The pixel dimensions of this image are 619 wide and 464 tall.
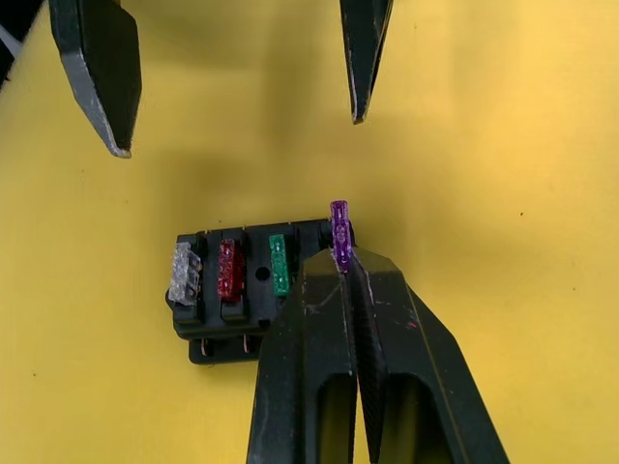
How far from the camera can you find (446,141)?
163 millimetres

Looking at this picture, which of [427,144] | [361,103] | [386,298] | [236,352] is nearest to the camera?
[386,298]

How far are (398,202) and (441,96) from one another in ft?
0.19

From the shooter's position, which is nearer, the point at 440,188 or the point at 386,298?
the point at 386,298

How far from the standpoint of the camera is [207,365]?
13.9 cm

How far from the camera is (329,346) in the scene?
0.06 m

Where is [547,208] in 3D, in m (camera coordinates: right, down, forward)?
(0.092, -0.008, 0.146)

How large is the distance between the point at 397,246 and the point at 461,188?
0.04 m

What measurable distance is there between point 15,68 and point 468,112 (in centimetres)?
22.9

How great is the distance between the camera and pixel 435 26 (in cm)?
18.7

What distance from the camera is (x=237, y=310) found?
0.390 ft

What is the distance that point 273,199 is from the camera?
0.519 feet

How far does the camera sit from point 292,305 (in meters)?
0.07

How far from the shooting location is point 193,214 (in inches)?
6.22

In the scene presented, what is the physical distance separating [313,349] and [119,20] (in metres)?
0.12

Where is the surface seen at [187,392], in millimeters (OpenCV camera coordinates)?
(-43, 59, 135)

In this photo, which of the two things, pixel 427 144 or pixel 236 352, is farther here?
pixel 427 144

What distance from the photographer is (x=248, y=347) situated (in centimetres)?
13.2

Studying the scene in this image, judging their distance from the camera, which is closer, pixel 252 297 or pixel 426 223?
pixel 252 297

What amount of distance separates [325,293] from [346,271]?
0.78 inches

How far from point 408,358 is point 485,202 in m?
0.11

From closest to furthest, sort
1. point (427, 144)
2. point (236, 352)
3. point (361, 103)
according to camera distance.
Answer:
point (361, 103)
point (236, 352)
point (427, 144)

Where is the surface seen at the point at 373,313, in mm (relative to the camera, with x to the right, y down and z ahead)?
(12, 16, 69)
